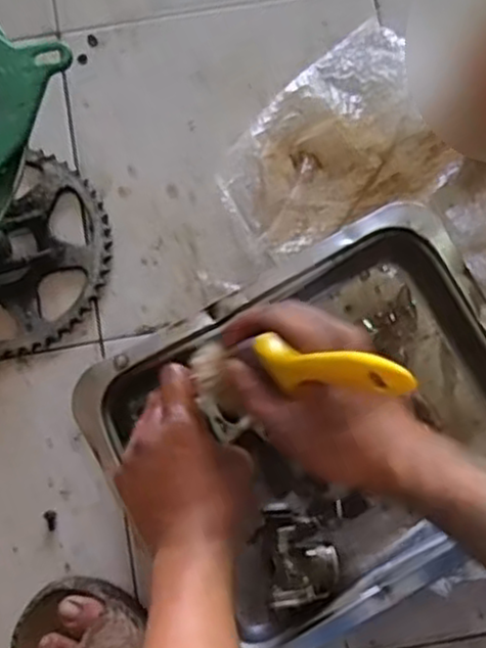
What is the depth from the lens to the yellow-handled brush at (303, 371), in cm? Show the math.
Edge pixels: (192, 379), (410, 372)
Physical size across the view ~ 12.3 cm
Size in the image = sqrt((410 - 192)**2 + (379 - 372)**2) = 218 px
Focal length ~ 750 px
Depth = focal length * physical size / size in the image = 750 * 12.3 / 218 = 42.3 cm
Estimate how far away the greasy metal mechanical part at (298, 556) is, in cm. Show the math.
Edge pixels: (285, 502), (285, 610)
Physical size across the view ~ 8.4 cm
Size in the image = 610 - 502 = 108 px
Depth = focal length * physical size / size in the image = 750 * 8.4 / 108 = 58.3 cm
